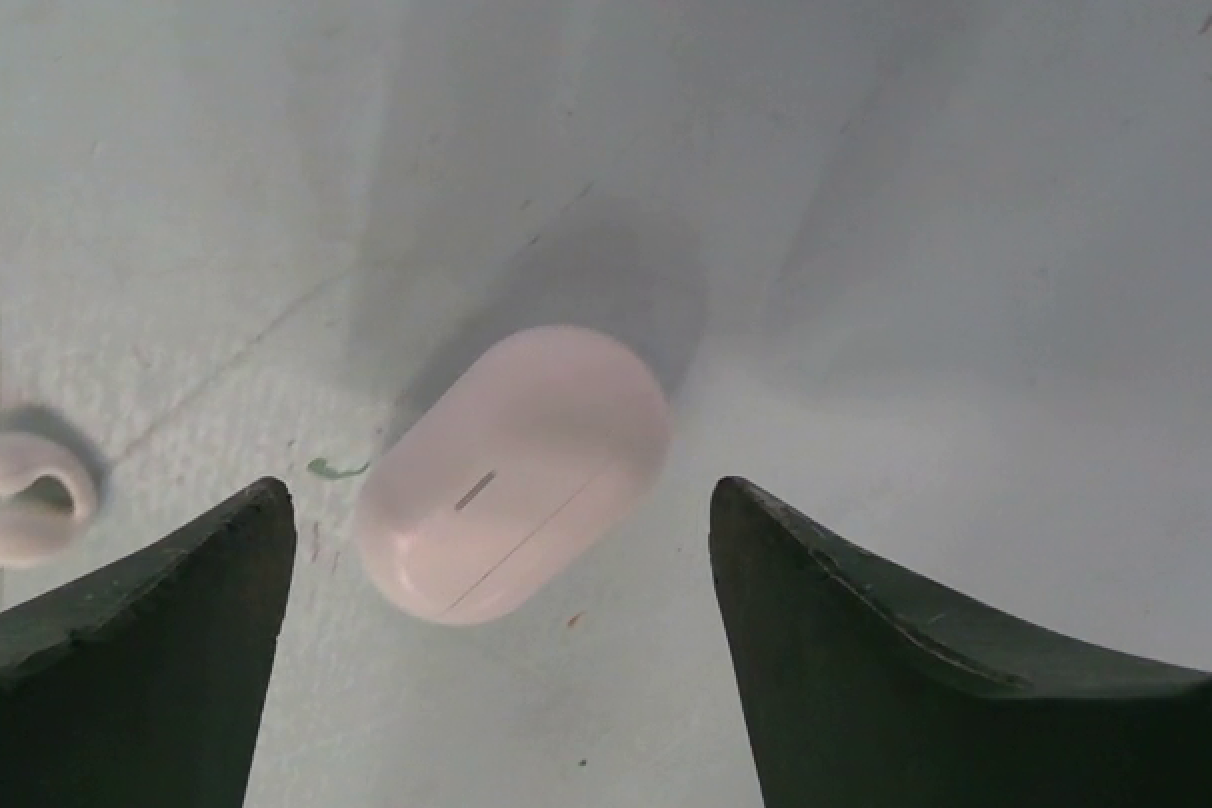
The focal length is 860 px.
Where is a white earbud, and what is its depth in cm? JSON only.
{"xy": [31, 531], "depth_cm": 17.1}
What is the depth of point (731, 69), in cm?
14.3
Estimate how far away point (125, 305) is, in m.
0.162
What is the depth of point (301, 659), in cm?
19.7
